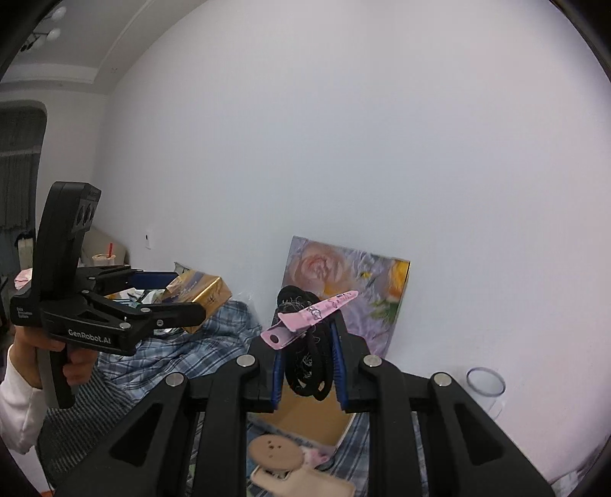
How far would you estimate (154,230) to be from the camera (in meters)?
0.96

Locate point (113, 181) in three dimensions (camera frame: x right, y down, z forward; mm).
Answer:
(-1435, -555, 1252)

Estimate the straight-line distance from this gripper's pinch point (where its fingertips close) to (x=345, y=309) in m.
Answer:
0.40

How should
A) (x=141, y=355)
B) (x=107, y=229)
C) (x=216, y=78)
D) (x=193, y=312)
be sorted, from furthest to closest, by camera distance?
(x=107, y=229)
(x=216, y=78)
(x=141, y=355)
(x=193, y=312)

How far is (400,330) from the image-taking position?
0.51m

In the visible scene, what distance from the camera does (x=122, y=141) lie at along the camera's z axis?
1.16 meters

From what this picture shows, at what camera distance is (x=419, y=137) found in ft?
1.45

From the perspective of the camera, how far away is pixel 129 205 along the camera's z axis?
43.27 inches

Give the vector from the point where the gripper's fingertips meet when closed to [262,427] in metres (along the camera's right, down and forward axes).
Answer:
(-0.075, 0.265, 0.196)

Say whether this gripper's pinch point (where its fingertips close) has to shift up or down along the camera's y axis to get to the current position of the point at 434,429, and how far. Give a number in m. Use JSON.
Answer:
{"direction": "down", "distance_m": 0.018}

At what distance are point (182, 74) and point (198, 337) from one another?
47.42 inches

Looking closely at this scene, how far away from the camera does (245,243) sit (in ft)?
2.26

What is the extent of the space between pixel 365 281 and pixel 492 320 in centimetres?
33.5

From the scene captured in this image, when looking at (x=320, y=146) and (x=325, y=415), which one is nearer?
(x=325, y=415)

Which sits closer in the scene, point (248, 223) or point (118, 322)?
point (118, 322)

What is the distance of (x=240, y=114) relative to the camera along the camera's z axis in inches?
25.80

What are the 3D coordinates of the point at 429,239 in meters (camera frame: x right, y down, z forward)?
(0.273, -0.035, 0.462)

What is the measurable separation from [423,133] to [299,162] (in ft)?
1.05

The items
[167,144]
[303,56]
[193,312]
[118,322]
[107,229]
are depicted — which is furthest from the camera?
[107,229]

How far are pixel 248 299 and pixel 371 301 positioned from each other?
1.284ft

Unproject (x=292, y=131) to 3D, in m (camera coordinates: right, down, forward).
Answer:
(-0.035, -0.339, 0.582)

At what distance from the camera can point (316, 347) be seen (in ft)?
0.31

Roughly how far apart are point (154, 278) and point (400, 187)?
49.1 cm

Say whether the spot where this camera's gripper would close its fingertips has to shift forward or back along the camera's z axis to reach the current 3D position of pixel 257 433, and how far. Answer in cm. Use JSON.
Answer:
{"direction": "forward", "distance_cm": 18.6}

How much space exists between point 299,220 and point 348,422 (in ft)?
1.57

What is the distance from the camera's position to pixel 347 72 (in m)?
0.48

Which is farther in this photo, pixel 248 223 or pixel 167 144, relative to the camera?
pixel 167 144
